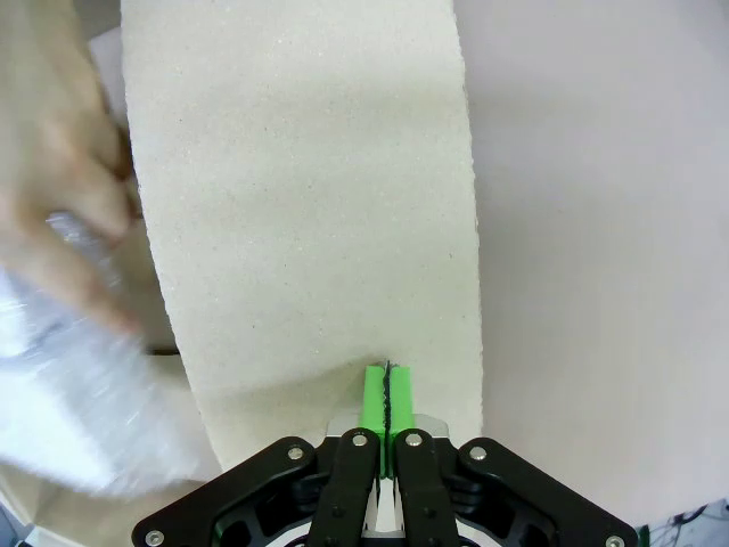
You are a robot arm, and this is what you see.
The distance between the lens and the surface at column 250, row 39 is 113 millimetres.
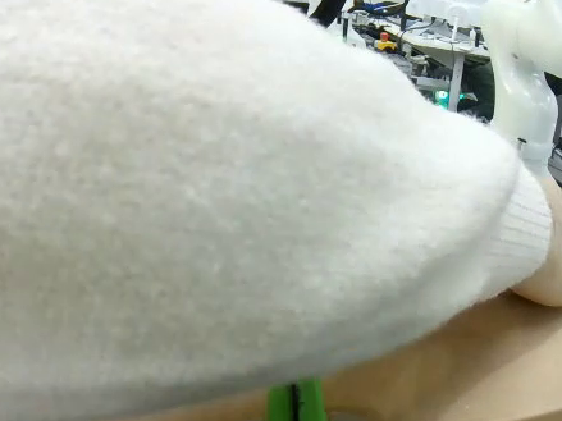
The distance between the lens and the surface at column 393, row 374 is 177 millimetres.
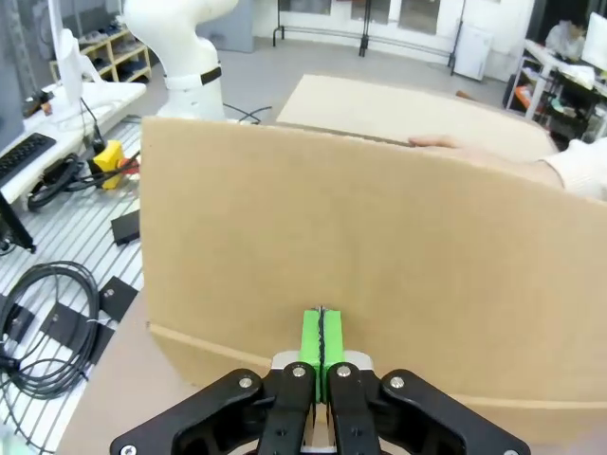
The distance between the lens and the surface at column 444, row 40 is 3261 millimetres.
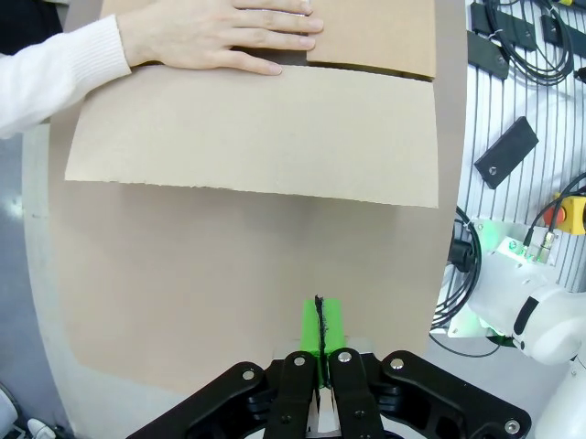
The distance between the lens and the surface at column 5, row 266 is 1445 millimetres.
